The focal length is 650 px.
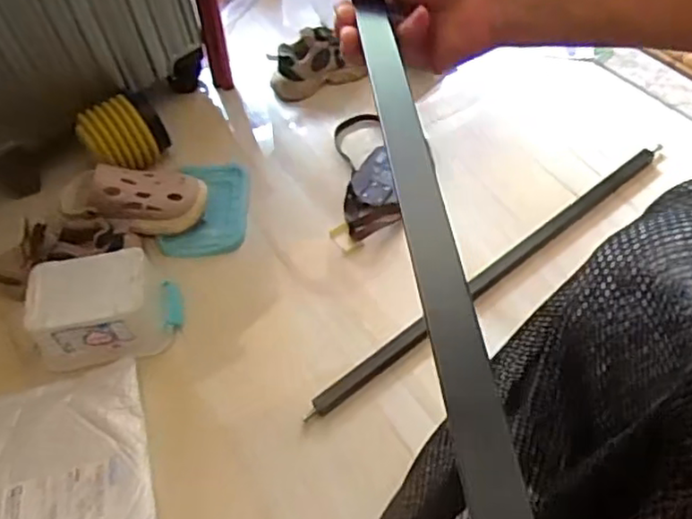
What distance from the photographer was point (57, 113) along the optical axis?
104.6cm

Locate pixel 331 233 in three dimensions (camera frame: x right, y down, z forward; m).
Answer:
(-0.021, -0.040, 0.987)

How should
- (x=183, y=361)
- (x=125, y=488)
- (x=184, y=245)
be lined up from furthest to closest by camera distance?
(x=184, y=245) → (x=183, y=361) → (x=125, y=488)

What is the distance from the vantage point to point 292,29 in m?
1.22

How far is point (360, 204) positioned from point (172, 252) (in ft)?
0.96

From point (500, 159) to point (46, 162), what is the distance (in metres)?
0.72

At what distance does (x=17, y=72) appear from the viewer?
96.9 cm

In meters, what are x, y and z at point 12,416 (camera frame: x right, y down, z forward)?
(-0.416, 0.197, 0.836)

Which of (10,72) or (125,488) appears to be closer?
(125,488)

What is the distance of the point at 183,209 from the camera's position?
38.41 inches

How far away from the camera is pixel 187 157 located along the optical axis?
111.3cm

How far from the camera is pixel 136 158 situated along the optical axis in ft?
3.54

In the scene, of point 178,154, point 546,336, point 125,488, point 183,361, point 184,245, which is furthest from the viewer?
point 178,154

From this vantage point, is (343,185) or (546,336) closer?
(546,336)

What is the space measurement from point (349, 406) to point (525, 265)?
1.039 ft

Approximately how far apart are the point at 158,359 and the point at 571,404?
0.67 meters

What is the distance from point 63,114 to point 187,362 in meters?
0.47

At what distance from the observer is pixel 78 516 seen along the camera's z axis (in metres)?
0.76

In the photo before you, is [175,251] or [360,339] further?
[175,251]

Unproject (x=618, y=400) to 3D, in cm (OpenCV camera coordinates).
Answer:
(12.8, 6.6, 29.9)

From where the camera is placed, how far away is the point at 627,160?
1015 mm

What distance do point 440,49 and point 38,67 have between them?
2.591 ft

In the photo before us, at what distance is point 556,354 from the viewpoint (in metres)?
0.33
